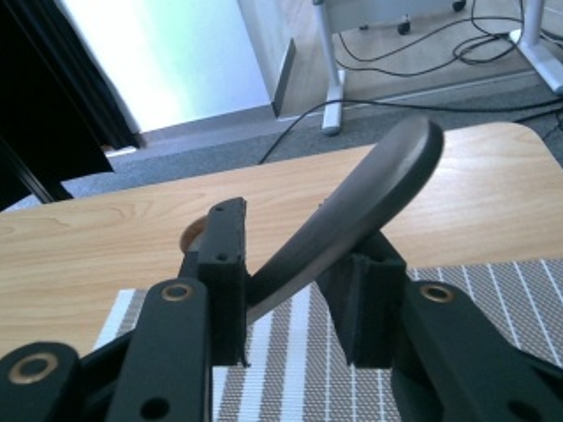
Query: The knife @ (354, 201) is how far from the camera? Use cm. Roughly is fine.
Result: The knife @ (354, 201) sits about 7 centimetres away.
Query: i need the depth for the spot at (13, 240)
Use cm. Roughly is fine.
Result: It's about 40 centimetres away.
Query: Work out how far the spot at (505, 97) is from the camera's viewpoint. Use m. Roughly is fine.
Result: About 1.37 metres from the camera.
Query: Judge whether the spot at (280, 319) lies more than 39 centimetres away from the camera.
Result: no
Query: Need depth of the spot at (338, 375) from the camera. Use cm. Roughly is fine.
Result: Roughly 20 centimetres.
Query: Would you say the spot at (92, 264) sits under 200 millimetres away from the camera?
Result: no
